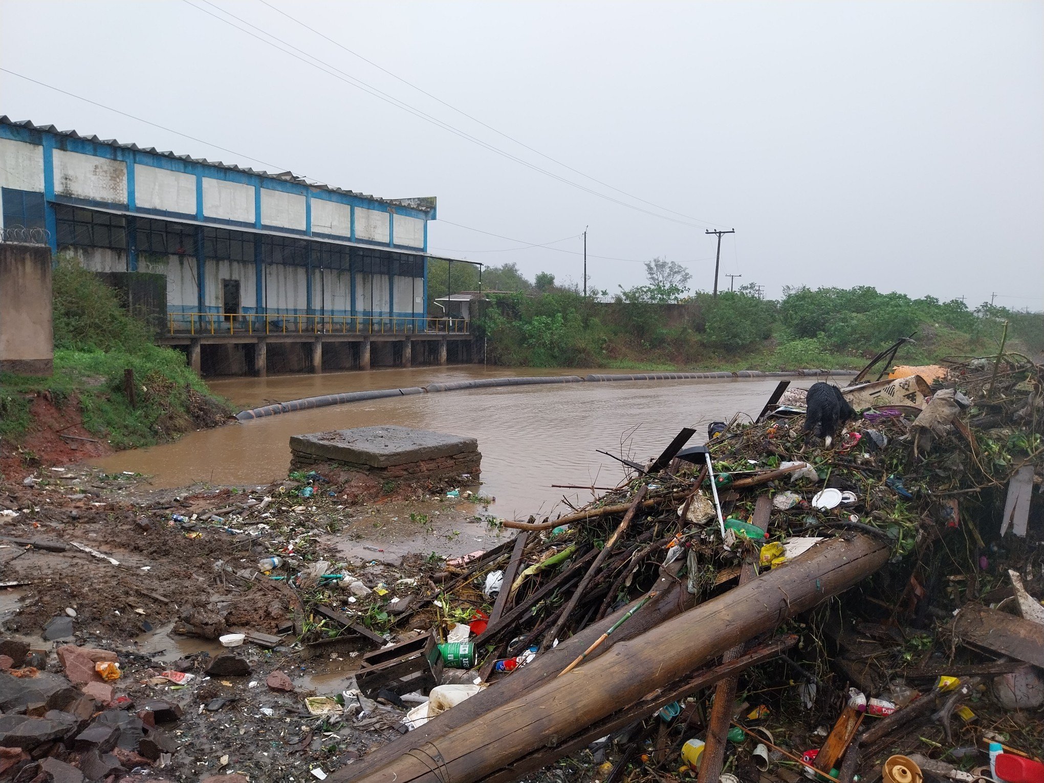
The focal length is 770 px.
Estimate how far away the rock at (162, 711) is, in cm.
378.5
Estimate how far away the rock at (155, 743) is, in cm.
346.7
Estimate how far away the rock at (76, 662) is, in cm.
411.3
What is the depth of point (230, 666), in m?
4.469
